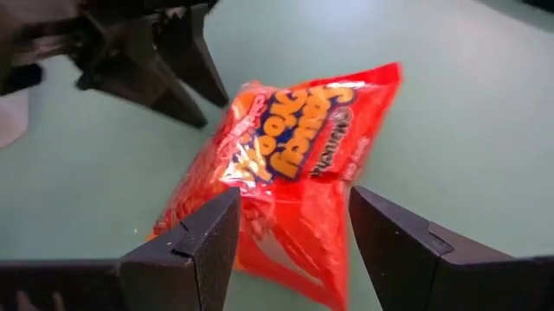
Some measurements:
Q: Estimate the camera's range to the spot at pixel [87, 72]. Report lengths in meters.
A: Approximately 0.16m
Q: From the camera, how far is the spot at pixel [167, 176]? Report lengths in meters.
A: Approximately 0.22m
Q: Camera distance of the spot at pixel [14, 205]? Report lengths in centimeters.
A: Approximately 24cm
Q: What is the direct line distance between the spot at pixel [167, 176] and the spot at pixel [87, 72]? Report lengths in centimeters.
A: Approximately 9cm
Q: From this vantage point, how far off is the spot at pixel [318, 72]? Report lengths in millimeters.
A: Approximately 260mm
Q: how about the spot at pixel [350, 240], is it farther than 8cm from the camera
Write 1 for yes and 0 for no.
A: 1
